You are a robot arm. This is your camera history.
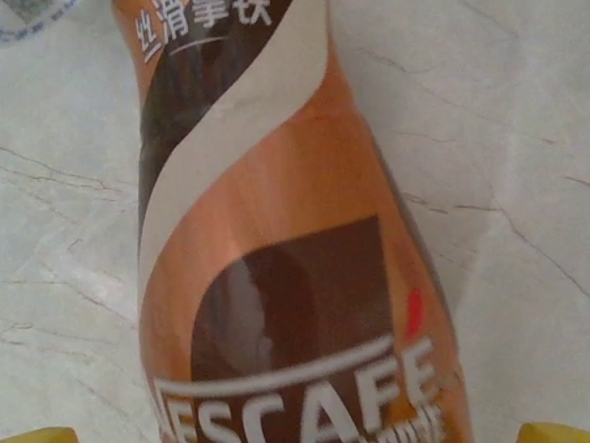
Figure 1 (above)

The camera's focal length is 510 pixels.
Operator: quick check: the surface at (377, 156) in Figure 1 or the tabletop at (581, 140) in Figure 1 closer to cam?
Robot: the surface at (377, 156) in Figure 1
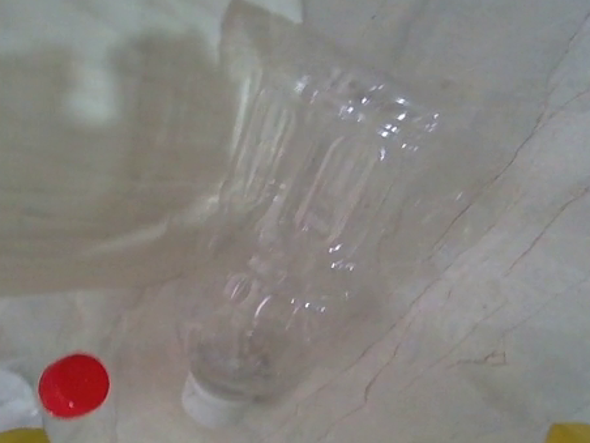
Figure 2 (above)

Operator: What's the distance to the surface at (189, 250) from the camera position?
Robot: 23.4 cm
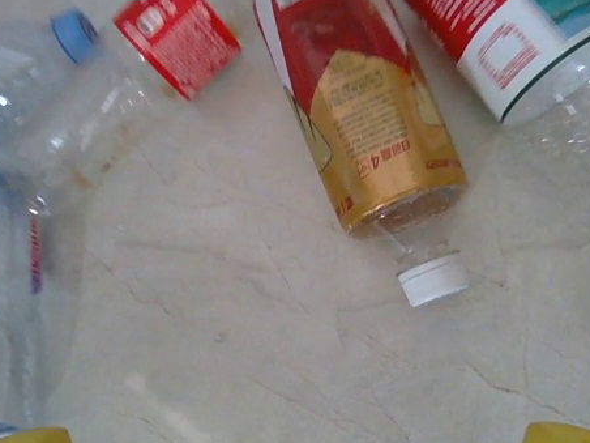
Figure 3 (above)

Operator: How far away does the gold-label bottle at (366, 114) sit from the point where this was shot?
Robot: 23.8 cm
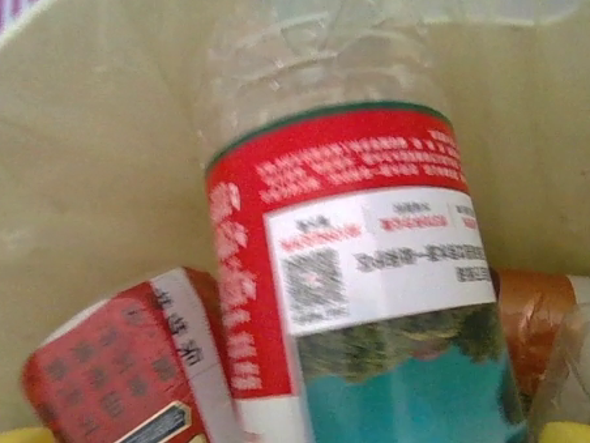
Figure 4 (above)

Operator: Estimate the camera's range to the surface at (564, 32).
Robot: 14.9 cm
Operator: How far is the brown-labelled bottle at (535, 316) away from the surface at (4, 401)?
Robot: 20.9 cm
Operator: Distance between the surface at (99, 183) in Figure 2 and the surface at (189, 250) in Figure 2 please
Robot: 7.7 cm
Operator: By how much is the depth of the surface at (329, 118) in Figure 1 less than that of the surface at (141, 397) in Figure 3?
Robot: 22.9 cm
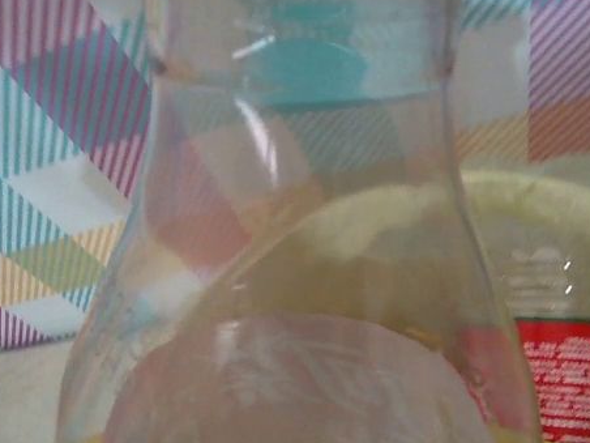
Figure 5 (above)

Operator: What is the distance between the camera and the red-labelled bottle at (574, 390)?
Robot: 17.1 cm
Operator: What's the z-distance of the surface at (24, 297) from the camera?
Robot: 60.5 cm
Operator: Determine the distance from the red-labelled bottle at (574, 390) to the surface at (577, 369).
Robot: 0.7 cm
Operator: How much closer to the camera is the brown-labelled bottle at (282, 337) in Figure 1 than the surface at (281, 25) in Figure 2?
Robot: 15.0 cm
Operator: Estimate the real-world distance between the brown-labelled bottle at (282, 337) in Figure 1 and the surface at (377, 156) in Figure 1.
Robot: 3.4 cm
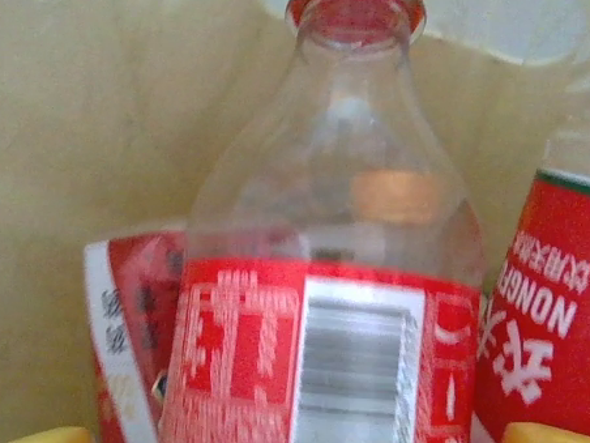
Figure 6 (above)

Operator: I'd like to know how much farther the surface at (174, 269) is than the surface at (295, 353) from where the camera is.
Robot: 5.7 cm
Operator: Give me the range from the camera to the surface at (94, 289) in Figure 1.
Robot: 12.7 cm
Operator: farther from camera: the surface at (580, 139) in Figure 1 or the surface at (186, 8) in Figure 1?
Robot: the surface at (580, 139) in Figure 1
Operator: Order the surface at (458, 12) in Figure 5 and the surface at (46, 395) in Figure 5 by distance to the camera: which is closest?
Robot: the surface at (458, 12) in Figure 5
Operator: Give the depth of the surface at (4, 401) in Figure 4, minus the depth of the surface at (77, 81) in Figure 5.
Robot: -22.1 cm
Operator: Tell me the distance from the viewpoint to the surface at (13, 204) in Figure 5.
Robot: 47.4 cm
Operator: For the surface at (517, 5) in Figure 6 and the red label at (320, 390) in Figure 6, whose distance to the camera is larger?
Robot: the surface at (517, 5) in Figure 6
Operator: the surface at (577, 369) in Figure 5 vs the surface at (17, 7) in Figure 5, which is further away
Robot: the surface at (17, 7) in Figure 5
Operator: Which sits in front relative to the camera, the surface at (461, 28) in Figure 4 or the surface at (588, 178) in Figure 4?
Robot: the surface at (461, 28) in Figure 4
